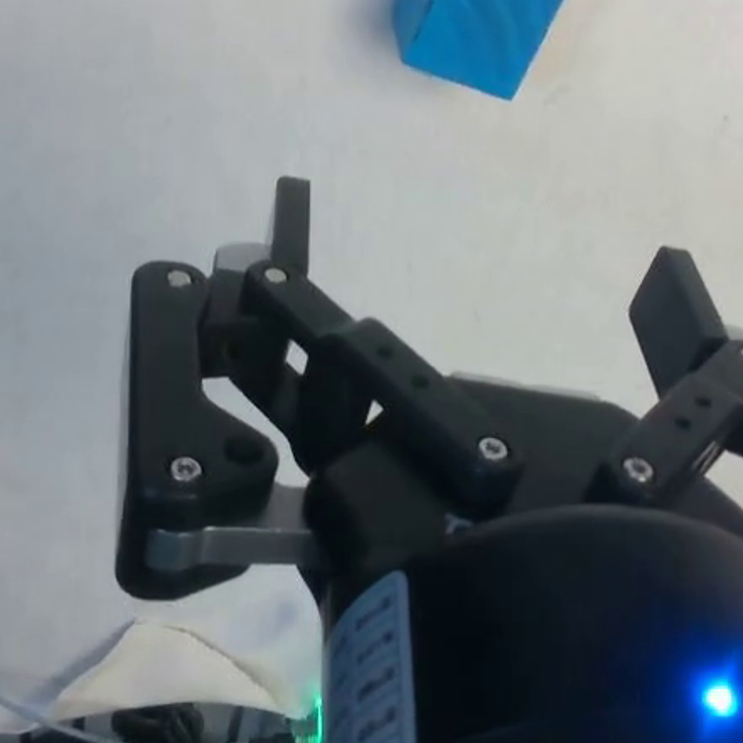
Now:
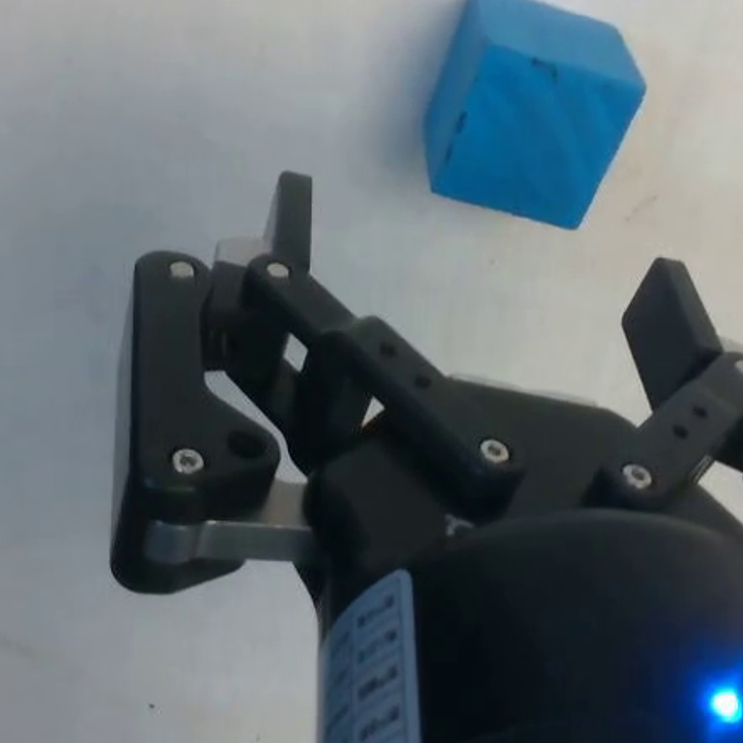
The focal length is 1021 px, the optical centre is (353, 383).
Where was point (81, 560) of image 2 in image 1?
[70, 393]
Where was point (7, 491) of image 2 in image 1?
[10, 326]
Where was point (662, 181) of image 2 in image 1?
[574, 72]
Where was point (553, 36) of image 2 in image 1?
out of view
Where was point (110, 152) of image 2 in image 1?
[130, 23]
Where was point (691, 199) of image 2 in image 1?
[595, 89]
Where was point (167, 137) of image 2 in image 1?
[179, 12]
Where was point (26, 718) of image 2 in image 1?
[4, 544]
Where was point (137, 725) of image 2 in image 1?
[104, 550]
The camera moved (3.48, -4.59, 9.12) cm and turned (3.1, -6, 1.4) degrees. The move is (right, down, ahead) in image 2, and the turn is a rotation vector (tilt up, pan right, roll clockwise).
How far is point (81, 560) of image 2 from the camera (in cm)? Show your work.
In image 1: (70, 393)
Lens distortion: small
Corrected for the turn = (70, 393) rotated by (-3.1, 6, -1.4) degrees = (183, 453)
Shift in y = 453 - 560 = -107 px
Pixels from centre = 453 - 383 = 70 px
Depth = (focal length * move down - pixels from centre * move ahead) / shift = (1021 * (-4.59) - 70 * 9.12) / (-107) = (-4686.39 - 638.4) / (-107) = -5324.79 / (-107) = 49.8 cm
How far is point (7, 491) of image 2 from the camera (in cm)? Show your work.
In image 1: (10, 326)
Lens distortion: small
Corrected for the turn = (10, 326) rotated by (-3.1, 6, -1.4) degrees = (125, 389)
Shift in x = 125 - 7 = 118 px
Pixels from centre = 125 - 353 = -228 px
Depth = (focal length * move right - pixels from centre * move ahead) / shift = (1021 * 3.48 - (-228) * 9.12) / 118 = (3553.08 - (-2079.36)) / 118 = 5632.44 / 118 = 47.7 cm
